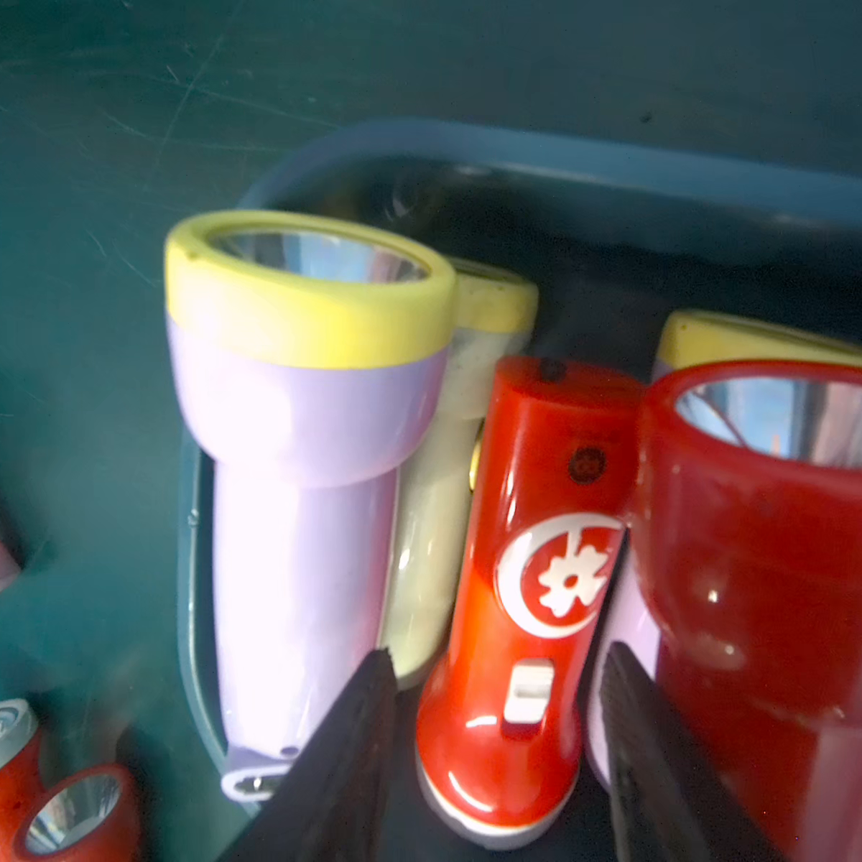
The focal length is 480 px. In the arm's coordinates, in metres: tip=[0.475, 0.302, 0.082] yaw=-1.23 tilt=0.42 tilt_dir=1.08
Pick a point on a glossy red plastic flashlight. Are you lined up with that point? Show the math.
Glossy red plastic flashlight: at (501, 734)
Spot straight below the gripper: (520, 656)
Error right in the image ≈ -0.004 m
Error up in the image ≈ -0.020 m
Image right, in the arm's axes = (cos(yaw), sin(yaw)) = (cos(-1.23), sin(-1.23)) = (0.334, -0.942)
Image up, in the arm's axes = (-sin(yaw), cos(yaw)) = (0.942, 0.334)
Move = error right * image right + error up * image up = -0.004 * (0.334, -0.942) + (-0.020) * (0.942, 0.334) = (-0.020, -0.003) m
Goal = tip + move = (0.475, 0.302) + (-0.020, -0.003) = (0.455, 0.299) m
Length of the move = sqrt((-0.020)^2 + (-0.003)^2) = 0.02022 m
Lined up (within 0.02 m)? 0.02022 >= 0.02, so no
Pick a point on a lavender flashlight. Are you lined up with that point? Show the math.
Lavender flashlight: at (309, 307)
Spot straight below the gripper: (520, 656)
Error right in the image ≈ -0.026 m
Error up in the image ≈ 0.068 m
Image right, in the arm's axes = (cos(yaw), sin(yaw)) = (cos(-1.23), sin(-1.23)) = (0.334, -0.942)
Image up, in the arm's axes = (-sin(yaw), cos(yaw)) = (0.942, 0.334)
Move = error right * image right + error up * image up = -0.026 * (0.334, -0.942) + 0.068 * (0.942, 0.334) = (0.055, 0.047) m
Goal = tip + move = (0.475, 0.302) + (0.055, 0.047) = (0.530, 0.349) m
Length of the move = sqrt(0.055^2 + 0.047^2) = 0.072 m
Lined up (within 0.02 m)? 0.072 >= 0.02, so no
